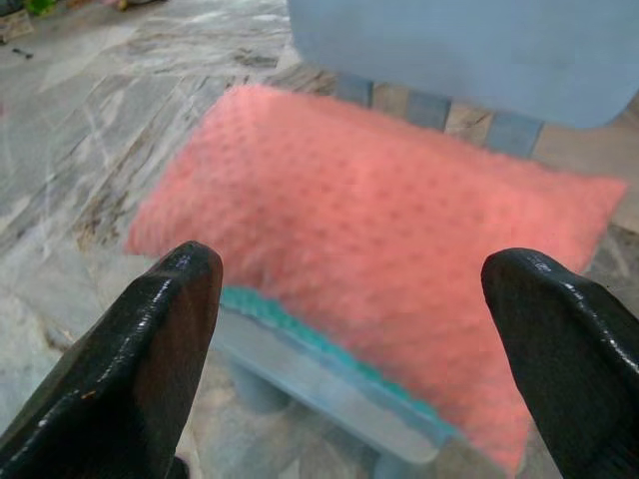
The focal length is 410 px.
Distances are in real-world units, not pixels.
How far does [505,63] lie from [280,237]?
25.3cm

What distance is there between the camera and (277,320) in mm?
425

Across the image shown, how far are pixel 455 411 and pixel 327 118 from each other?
0.905ft

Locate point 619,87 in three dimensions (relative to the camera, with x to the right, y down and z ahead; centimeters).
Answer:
(24.2, -11.9, 33.0)

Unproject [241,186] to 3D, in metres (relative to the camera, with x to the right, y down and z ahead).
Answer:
(-0.069, -0.043, 0.362)

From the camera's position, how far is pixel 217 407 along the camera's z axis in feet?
2.308

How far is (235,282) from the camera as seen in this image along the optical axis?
37.1cm

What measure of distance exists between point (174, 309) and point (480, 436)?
11.74 inches

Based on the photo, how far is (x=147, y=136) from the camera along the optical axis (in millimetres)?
1185

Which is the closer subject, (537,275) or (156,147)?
(537,275)

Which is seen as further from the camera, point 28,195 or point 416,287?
point 28,195

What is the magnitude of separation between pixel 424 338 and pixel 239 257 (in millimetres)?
166

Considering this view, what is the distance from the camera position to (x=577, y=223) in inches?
12.24

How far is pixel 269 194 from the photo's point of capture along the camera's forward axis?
1.136ft

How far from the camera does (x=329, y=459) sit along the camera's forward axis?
2.079ft

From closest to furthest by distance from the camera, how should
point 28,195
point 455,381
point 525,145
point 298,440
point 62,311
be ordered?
point 455,381 → point 525,145 → point 298,440 → point 62,311 → point 28,195

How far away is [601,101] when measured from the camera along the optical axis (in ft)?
1.122

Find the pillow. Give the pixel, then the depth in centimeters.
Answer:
[379, 219], 31.6 centimeters
